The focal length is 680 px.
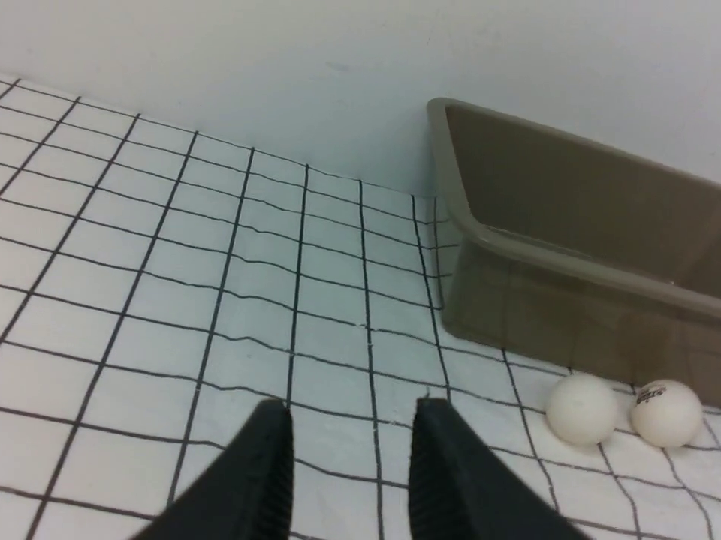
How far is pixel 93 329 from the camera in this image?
35.2 centimetres

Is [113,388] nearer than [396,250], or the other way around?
[113,388]

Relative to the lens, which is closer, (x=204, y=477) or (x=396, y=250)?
(x=204, y=477)

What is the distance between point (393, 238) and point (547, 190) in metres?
0.150

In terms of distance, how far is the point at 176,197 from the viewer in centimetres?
48.5

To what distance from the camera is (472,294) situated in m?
0.426

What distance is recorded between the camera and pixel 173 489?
291 mm

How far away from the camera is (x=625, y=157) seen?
584mm

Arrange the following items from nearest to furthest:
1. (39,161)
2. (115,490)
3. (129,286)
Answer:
(115,490)
(129,286)
(39,161)

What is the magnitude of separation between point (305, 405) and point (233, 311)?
7.9 cm

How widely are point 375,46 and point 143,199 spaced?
22.2cm

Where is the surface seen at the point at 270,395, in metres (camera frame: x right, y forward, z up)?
(-0.047, 0.356, -0.067)

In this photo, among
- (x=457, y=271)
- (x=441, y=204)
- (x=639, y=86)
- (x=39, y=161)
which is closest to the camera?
(x=457, y=271)

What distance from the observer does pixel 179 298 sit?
1.297 feet

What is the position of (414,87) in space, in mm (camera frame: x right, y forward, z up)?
(44, 564, 151)

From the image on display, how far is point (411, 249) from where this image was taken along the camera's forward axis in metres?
0.540

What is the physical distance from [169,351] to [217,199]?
0.173m

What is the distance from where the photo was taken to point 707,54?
1.820 ft

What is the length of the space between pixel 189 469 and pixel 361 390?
11.4 cm

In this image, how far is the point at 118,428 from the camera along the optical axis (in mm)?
307

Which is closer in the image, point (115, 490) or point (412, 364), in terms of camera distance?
point (115, 490)

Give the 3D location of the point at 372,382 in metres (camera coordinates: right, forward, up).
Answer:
(0.007, 0.392, -0.066)

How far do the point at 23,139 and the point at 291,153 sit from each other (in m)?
0.213
